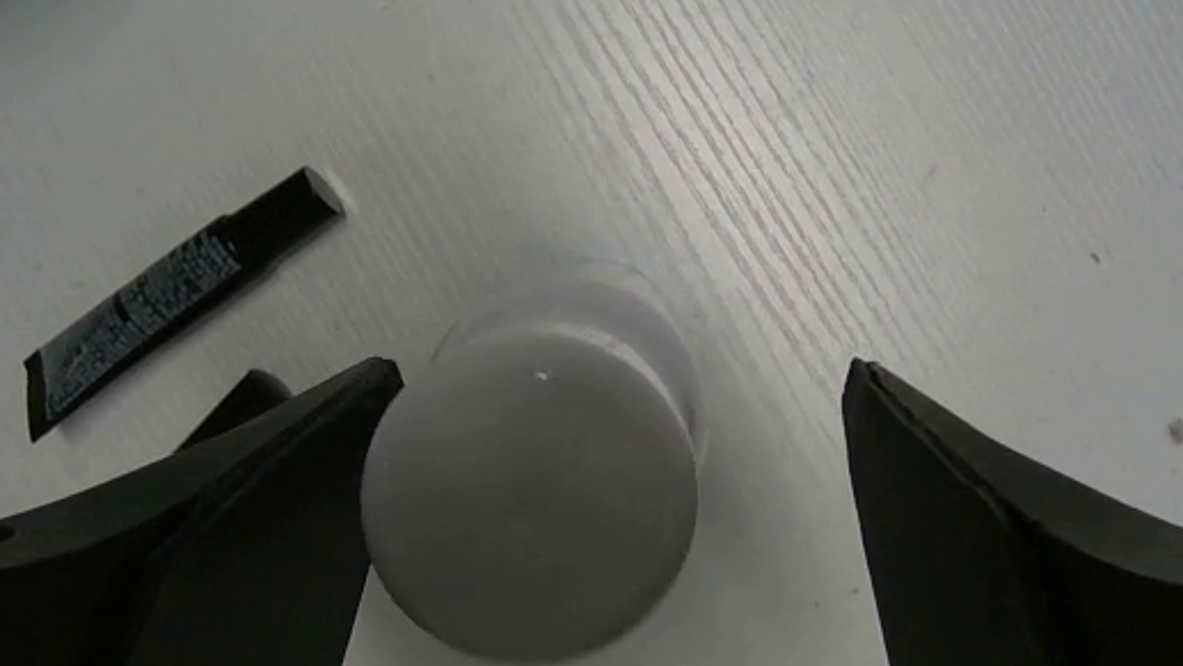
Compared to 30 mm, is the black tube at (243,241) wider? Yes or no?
no
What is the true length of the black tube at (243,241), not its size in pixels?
close to 98 mm
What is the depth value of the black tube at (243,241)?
230 mm or so.
